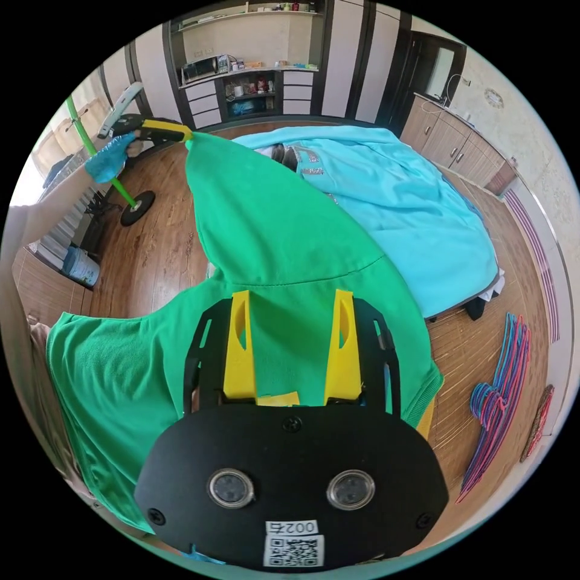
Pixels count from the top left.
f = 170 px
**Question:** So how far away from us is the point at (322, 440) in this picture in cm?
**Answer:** 4.0 cm

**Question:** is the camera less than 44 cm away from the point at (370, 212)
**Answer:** Yes

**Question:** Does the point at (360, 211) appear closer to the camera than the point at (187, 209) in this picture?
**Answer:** Yes

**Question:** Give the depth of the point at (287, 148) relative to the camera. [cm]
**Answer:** 30.3 cm

